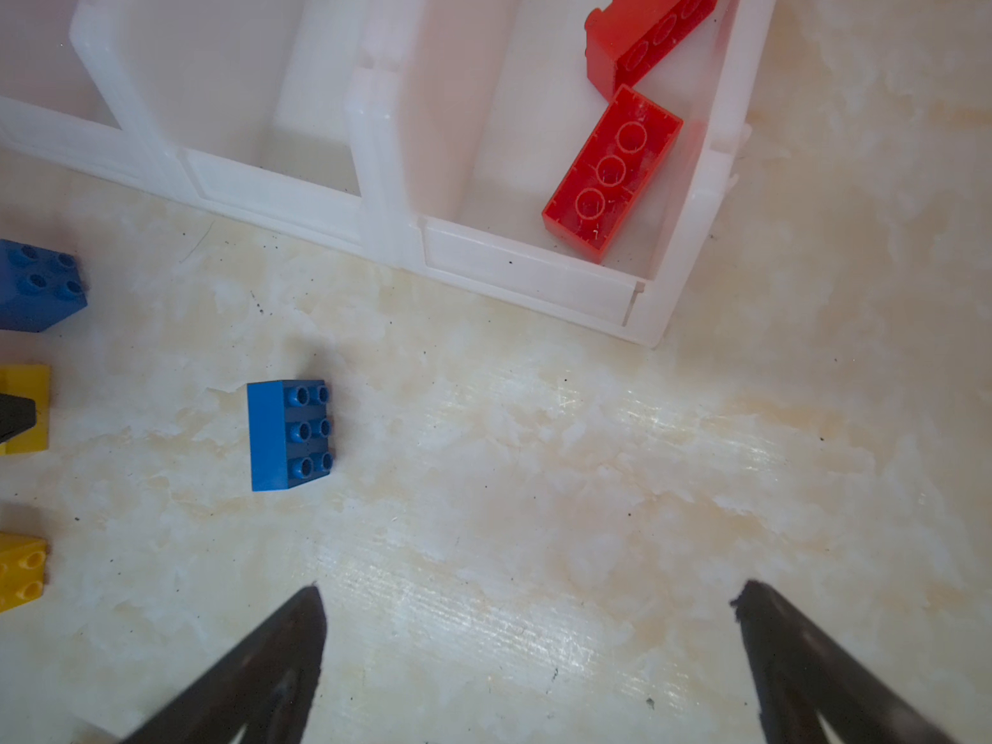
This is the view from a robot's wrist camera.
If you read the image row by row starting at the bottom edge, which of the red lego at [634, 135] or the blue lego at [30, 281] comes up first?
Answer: the blue lego
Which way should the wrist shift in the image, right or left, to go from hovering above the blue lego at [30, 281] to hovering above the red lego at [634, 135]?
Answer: right
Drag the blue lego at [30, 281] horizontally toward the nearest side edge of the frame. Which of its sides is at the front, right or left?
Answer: left
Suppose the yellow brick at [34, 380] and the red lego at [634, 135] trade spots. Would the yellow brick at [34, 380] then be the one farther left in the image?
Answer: no
